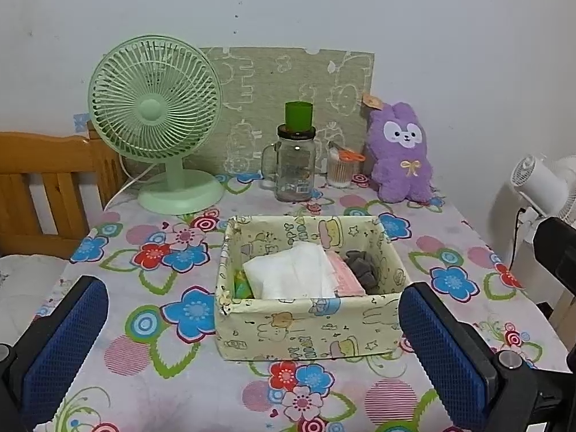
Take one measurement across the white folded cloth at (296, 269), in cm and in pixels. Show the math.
True size ≈ 9.4 cm
Endpoints: (245, 272), (332, 268)
Size in the image = sqrt((332 - 245)^2 + (272 - 268)^2) = 87 px
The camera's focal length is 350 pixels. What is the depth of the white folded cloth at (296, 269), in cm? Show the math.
Depth = focal length * true size / size in the image = 350 * 9.4 / 87 = 37.8 cm
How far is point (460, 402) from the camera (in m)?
0.06
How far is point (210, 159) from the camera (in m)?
0.79
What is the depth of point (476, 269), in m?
0.46
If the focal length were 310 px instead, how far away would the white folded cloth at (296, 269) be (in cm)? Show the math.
Depth = focal length * true size / size in the image = 310 * 9.4 / 87 = 33.5 cm
